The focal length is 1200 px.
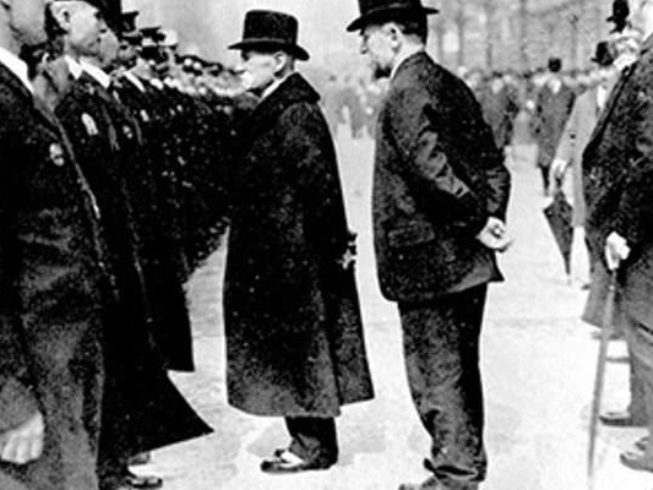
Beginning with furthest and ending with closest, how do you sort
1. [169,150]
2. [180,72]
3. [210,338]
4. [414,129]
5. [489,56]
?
[489,56] → [180,72] → [169,150] → [210,338] → [414,129]

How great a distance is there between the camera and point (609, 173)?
4.41 m

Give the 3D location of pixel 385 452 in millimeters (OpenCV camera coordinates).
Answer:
(251, 888, 5139)

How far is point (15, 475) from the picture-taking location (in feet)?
8.10

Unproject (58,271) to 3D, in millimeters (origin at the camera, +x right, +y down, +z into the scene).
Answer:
(-573, 56, 2544)

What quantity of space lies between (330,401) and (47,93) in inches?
64.6

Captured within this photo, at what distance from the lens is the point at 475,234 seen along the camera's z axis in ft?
14.0

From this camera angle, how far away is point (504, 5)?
29.0m

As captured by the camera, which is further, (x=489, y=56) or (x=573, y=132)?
(x=489, y=56)

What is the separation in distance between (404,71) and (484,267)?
0.75 m

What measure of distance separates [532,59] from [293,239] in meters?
31.4

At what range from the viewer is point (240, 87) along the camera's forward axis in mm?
19716

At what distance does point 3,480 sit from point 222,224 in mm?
11485

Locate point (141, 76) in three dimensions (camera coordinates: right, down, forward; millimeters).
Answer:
(-1348, -1228, 8704)

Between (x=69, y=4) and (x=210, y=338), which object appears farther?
(x=210, y=338)

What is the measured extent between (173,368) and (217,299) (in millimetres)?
4064

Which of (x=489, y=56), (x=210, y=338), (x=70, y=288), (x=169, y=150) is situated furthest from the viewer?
(x=489, y=56)

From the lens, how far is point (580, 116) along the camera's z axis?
25.5ft

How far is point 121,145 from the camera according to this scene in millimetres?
4540

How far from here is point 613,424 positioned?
548cm

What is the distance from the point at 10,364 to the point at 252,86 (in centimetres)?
281

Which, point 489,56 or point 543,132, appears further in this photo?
point 489,56

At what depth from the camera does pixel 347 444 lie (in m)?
5.28
